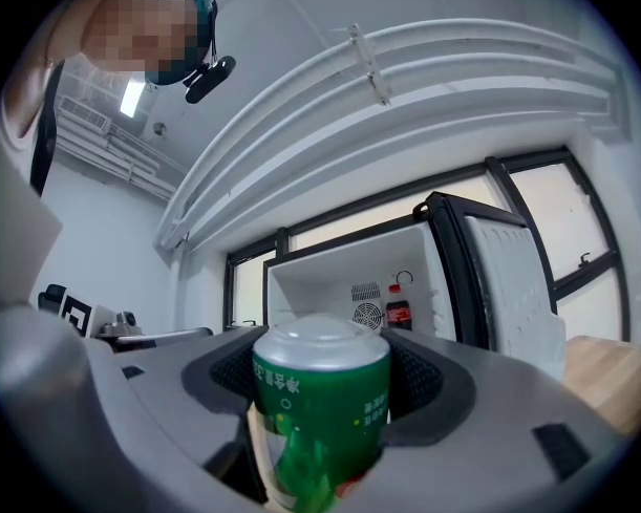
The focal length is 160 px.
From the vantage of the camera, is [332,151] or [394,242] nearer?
[394,242]

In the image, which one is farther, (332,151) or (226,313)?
(226,313)

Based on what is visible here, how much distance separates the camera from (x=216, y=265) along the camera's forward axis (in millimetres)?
1642

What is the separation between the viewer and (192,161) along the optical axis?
1879 millimetres

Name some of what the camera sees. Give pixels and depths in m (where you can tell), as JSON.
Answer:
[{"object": "green drink can", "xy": [322, 407]}, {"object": "cola bottle", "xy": [399, 315], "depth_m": 0.343}]

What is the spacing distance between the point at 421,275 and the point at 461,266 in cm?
24.2

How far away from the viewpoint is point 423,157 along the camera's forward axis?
27.19 inches

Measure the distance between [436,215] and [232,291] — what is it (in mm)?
1913

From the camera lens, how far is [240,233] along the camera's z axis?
4.493 ft

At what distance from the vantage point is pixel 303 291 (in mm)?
489

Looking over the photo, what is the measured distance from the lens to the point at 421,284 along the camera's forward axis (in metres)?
0.38

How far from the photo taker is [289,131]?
0.72 m

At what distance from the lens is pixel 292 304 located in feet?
1.43

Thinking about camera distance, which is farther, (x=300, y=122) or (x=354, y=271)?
(x=300, y=122)

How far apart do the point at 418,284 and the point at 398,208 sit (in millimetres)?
744

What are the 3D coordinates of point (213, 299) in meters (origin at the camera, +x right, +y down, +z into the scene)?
(-1.164, 0.471, 1.521)

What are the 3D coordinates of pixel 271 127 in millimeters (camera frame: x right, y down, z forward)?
(-298, -759, 757)

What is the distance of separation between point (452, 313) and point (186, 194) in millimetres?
1627
